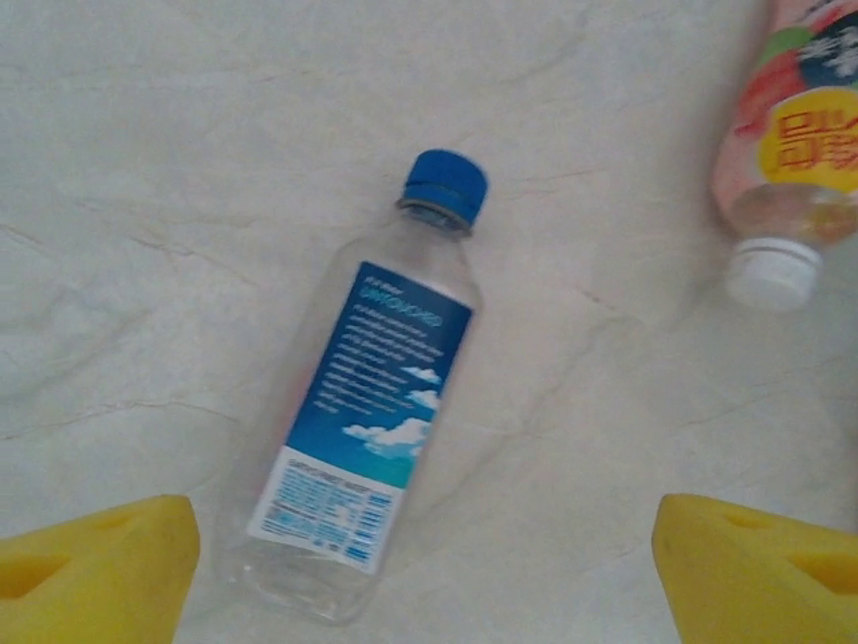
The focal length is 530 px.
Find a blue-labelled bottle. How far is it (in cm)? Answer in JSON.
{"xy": [319, 479], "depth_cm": 15.8}
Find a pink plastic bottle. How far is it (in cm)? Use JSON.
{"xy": [784, 184], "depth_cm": 20.7}
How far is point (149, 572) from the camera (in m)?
0.078
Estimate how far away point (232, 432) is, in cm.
20.5
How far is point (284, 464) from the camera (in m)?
0.158
